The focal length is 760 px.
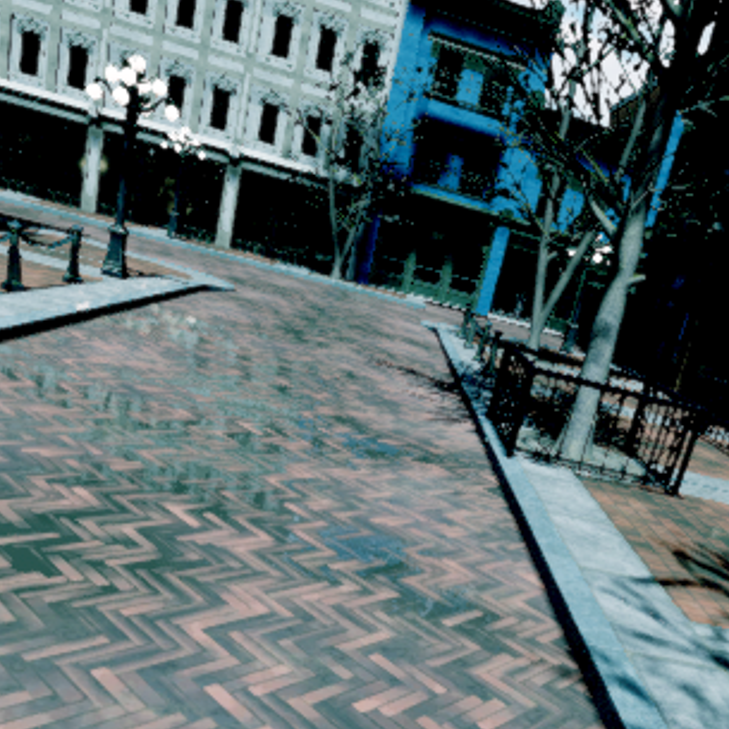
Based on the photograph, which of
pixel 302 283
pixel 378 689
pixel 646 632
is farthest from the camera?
pixel 302 283

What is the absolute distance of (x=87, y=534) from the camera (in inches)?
183

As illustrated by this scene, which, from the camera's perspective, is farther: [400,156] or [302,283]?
[400,156]

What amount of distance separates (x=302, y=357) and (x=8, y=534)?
26.4ft

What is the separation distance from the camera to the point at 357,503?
6.14 m

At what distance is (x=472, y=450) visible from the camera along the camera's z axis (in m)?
8.77

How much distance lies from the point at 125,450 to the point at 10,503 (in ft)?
4.67

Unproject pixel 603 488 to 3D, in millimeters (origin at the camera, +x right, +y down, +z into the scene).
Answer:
(2572, 1334, 7831)

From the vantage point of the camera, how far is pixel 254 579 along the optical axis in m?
4.45

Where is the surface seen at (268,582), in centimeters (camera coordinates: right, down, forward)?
(-54, 128, 445)

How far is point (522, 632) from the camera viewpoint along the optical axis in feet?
14.3

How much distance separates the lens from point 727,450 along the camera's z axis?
12.4 metres

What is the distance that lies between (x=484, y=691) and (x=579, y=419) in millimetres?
5705

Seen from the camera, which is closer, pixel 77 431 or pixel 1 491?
pixel 1 491

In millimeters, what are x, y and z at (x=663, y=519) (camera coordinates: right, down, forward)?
(2964, 1531, 7091)

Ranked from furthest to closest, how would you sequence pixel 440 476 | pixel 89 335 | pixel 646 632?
pixel 89 335 → pixel 440 476 → pixel 646 632

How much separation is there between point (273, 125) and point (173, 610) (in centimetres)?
2991

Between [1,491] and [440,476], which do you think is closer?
[1,491]

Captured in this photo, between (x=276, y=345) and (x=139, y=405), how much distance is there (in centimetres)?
537

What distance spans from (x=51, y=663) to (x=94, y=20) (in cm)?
3224

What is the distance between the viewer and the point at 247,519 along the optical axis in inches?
210

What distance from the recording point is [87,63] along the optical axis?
32.1 metres

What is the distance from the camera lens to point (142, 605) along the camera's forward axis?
3.93 m
